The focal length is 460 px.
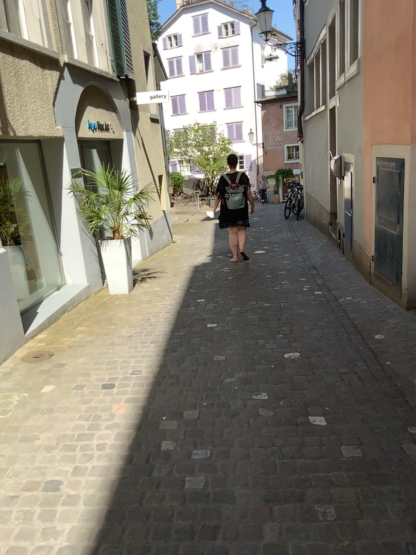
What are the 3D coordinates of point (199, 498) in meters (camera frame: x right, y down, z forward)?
(-0.04, 0.99, 2.05)

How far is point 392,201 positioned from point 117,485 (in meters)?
3.40

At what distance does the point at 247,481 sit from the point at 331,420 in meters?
0.70

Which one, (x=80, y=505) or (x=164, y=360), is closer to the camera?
(x=80, y=505)

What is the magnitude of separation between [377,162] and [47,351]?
11.8 feet

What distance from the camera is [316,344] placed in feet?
12.2

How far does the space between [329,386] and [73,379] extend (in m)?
1.78

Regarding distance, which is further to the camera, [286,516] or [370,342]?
[370,342]

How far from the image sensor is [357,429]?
2.50 m

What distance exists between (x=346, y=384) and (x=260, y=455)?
960mm

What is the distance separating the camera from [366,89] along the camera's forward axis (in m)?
4.38

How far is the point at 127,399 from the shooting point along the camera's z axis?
2.98m

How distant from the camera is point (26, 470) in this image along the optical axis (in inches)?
91.0

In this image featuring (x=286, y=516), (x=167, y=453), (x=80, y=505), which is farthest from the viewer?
(x=167, y=453)

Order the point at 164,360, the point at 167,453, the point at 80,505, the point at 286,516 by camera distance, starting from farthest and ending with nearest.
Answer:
1. the point at 164,360
2. the point at 167,453
3. the point at 80,505
4. the point at 286,516

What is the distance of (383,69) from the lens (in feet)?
13.4

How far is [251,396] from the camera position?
2.92 m

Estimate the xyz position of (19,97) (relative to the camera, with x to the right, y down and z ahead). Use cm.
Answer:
(-180, -169, 438)

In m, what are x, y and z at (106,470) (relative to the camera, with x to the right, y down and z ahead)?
(-0.51, 0.96, 2.28)

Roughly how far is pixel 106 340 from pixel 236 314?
4.35ft

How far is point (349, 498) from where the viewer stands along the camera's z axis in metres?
1.99

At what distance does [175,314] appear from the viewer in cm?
473
